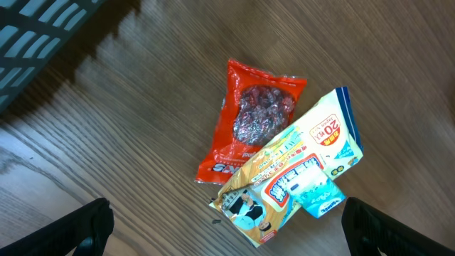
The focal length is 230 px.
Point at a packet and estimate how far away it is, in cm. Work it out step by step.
Pixel: (318, 142)
Edge pixels: (233, 222), (353, 116)
Size in the image = √((353 - 233)² + (222 - 116)²) = 160 px
Real size ≈ 20.0 cm
Depth = focal length × real size / size in the image = 230 × 20.0 / 160 = 28.8 cm
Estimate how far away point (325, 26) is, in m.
0.31
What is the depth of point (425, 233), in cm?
41.6
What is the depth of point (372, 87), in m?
0.34
